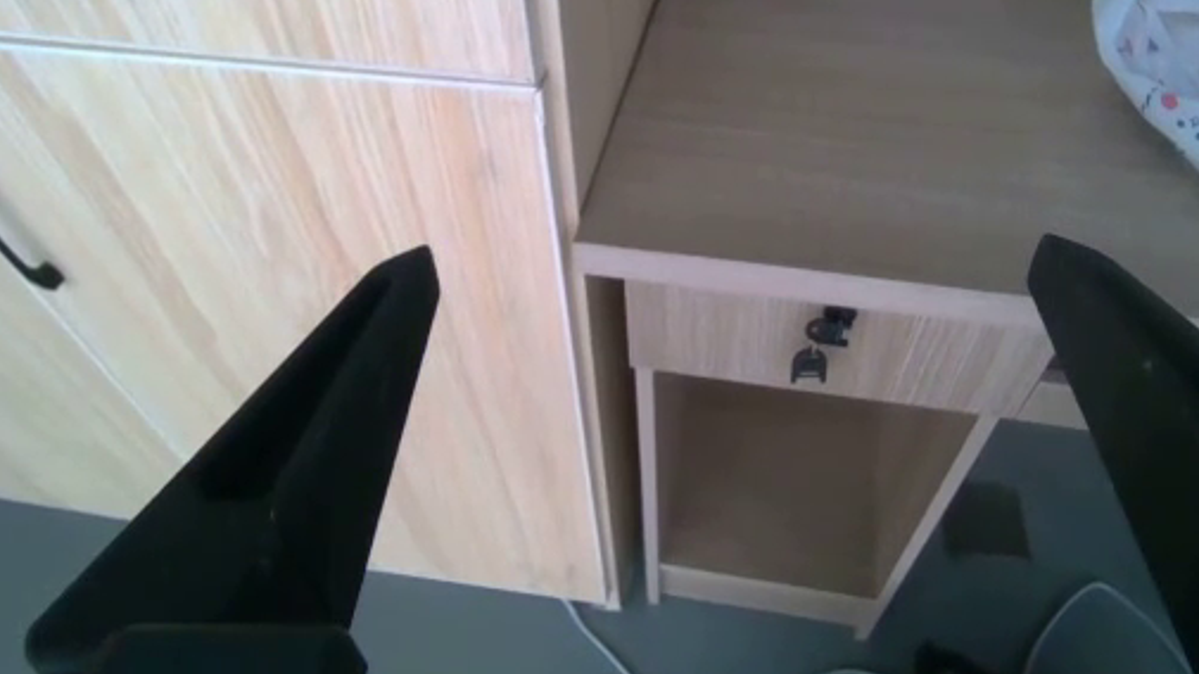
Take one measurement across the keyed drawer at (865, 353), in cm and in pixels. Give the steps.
Actual size ≈ 29.2 cm
Endpoints: (630, 322), (1039, 376)
Apparent size = √((1039 - 630)² + (376 - 322)²) = 413 px
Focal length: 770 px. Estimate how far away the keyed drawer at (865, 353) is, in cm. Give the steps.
Distance from the camera = focal length × actual size / apparent size = 770 × 29.2 / 413 = 54.4 cm
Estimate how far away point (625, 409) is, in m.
0.742
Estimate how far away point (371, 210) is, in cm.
50.2
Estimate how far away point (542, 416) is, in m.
0.661
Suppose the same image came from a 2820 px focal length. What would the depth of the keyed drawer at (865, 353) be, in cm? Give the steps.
Distance from the camera = focal length × actual size / apparent size = 2820 × 29.2 / 413 = 199.4 cm
